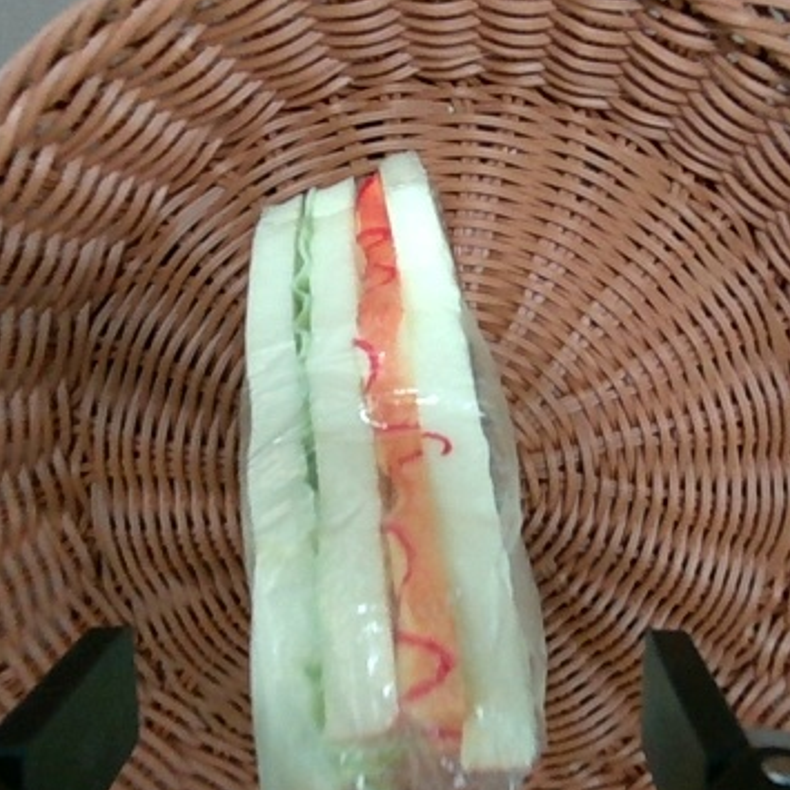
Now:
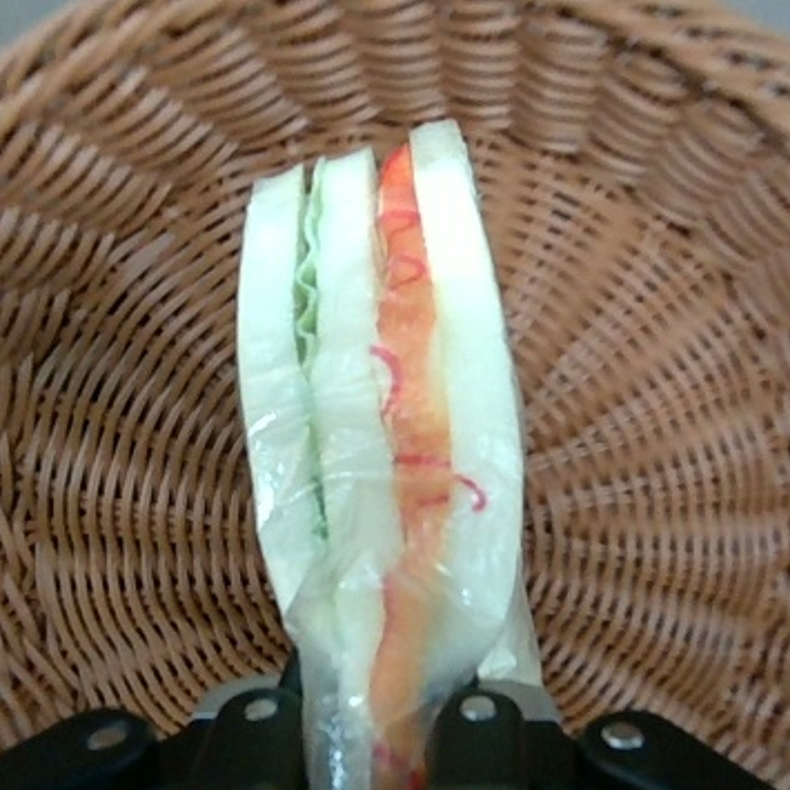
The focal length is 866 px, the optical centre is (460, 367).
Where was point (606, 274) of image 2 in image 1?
[634, 226]
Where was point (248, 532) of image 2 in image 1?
hidden
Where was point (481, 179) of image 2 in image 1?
[516, 135]
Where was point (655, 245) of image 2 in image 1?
[682, 198]
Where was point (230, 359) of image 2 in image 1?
hidden
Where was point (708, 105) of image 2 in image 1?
[736, 57]
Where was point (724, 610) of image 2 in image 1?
[747, 550]
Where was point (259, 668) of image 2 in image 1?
hidden
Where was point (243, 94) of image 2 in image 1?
[291, 51]
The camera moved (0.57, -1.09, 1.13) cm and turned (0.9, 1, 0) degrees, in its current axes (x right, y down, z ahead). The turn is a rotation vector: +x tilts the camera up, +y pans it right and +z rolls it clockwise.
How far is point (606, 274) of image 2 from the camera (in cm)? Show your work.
Same point in image 1: (634, 226)
Lens distortion: small
Without the rotation = (634, 226) rotated by (-0.9, -1, 0) degrees = (618, 240)
Shift in y = 240 - 274 = -34 px
Pixels from centre = 240 - 367 = -127 px
Depth = (focal length × move down - pixels from centre × move ahead) / shift = (866 × (-1.09) - (-127) × 1.13) / (-34) = (-943.94 - (-143.51)) / (-34) = -800.43 / (-34) = 23.5 cm
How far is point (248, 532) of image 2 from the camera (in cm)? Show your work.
Same point in image 1: hidden, so can't triangulate
Depth ≈ 24.2 cm
